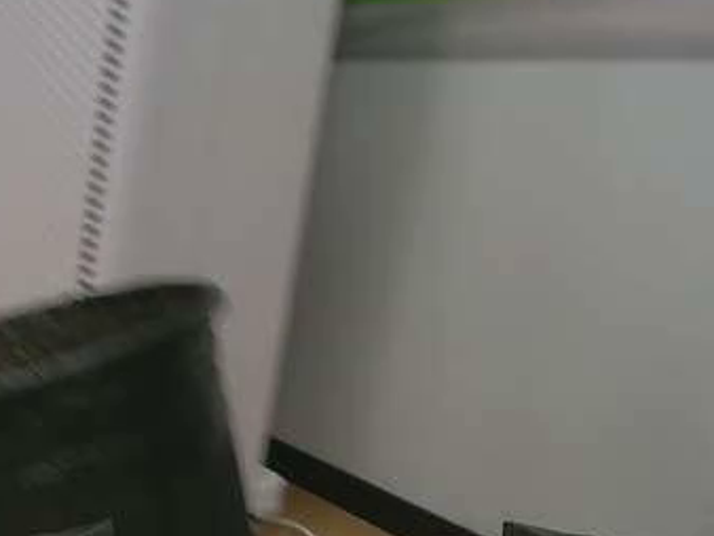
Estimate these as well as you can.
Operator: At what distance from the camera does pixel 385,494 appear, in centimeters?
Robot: 121.5 centimeters, roughly.
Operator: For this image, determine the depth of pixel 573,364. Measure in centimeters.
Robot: Approximately 104.9 centimeters.
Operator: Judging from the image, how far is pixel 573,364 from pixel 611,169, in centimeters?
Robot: 23.8 centimeters
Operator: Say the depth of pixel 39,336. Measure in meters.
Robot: 0.512 meters or so.
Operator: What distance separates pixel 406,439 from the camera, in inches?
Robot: Around 47.5 inches.
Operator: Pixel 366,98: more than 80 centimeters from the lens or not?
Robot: Yes
